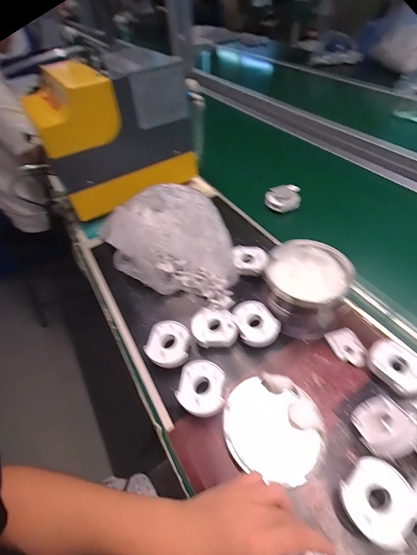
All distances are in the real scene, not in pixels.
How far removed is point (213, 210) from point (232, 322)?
258 millimetres

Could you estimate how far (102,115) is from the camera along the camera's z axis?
0.625 meters

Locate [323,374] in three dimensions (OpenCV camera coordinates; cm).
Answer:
(17.5, 14.7, 43.6)

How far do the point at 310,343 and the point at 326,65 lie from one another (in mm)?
1818

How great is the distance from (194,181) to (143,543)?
754mm

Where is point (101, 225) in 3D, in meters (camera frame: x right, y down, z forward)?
(-0.250, -0.123, 0.677)

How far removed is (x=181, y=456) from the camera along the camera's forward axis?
1.251ft

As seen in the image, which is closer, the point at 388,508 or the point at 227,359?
the point at 388,508

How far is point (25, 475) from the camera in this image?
0.332m

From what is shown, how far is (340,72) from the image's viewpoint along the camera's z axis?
5.404 feet

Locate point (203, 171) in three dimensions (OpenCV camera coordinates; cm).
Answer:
(-1.7, -37.2, 100.8)

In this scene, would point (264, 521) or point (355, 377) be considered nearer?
point (264, 521)

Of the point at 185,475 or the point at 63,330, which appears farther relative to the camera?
the point at 63,330

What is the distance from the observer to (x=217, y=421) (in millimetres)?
397

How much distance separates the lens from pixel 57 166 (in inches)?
24.48

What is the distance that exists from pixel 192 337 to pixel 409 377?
0.315 m

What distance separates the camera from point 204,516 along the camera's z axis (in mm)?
282

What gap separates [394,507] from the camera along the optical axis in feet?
0.997

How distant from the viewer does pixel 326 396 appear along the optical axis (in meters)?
0.416

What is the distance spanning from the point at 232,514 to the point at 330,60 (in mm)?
2064

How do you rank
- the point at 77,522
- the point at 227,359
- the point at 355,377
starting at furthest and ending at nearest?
the point at 227,359, the point at 355,377, the point at 77,522

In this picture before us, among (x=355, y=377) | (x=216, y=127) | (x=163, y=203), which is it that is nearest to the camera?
(x=355, y=377)

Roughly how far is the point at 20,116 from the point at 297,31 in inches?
66.81
